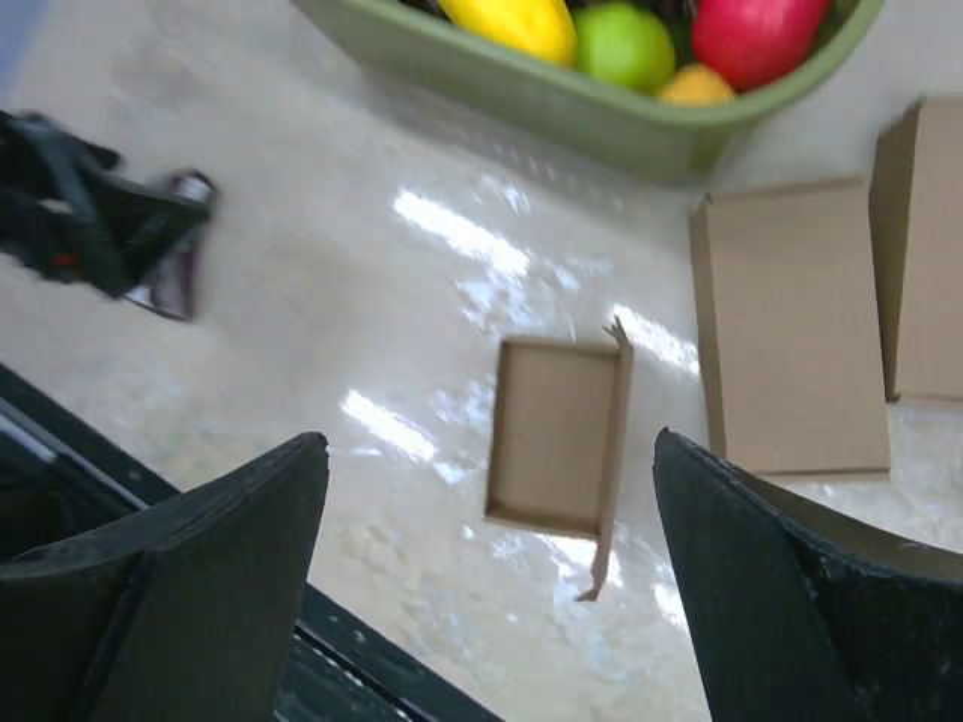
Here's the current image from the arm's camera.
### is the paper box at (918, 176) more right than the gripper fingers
Yes.

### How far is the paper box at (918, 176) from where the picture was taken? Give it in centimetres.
Approx. 34.4 cm.

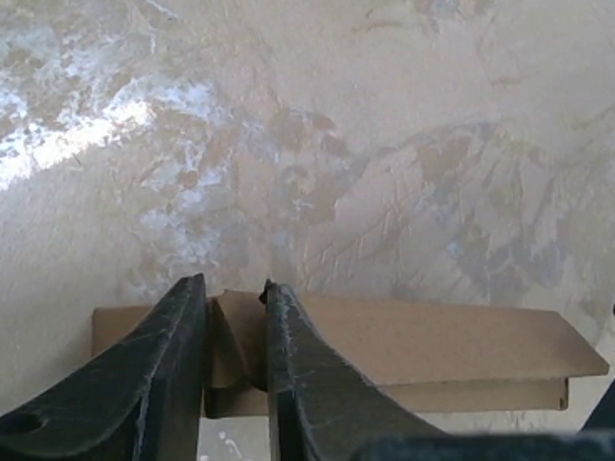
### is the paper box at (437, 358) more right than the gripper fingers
Yes.

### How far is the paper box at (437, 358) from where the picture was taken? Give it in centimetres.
Approx. 16.8 cm.

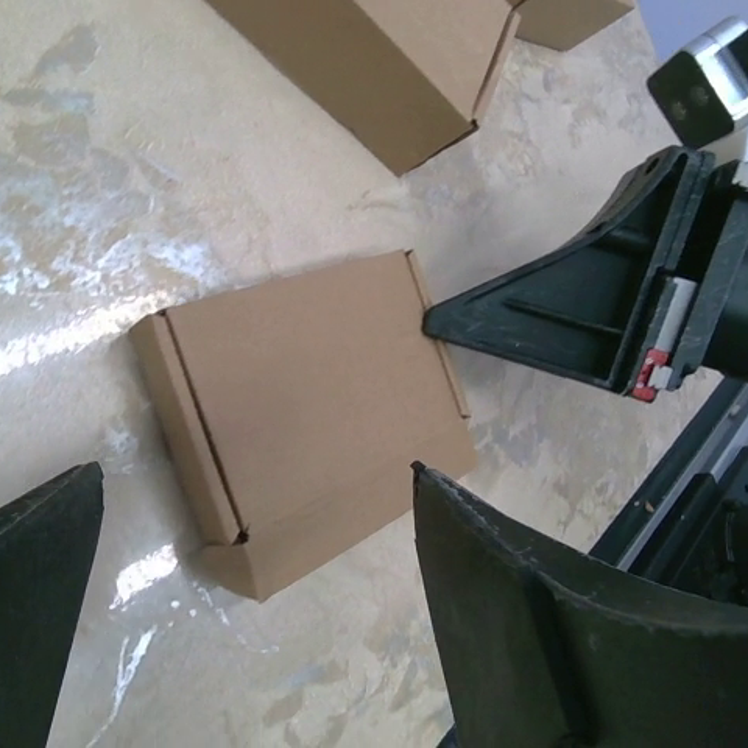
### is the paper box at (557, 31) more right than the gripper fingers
Yes.

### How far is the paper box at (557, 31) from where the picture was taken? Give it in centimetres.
Approx. 40.9 cm.

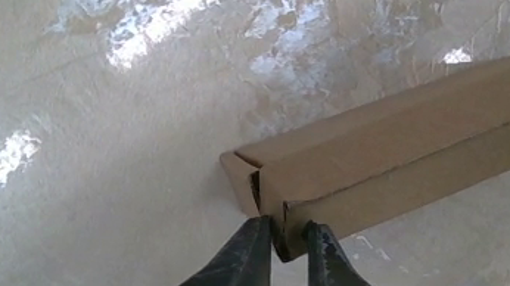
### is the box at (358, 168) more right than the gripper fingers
Yes.

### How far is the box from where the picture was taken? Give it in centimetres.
Approx. 15.8 cm.

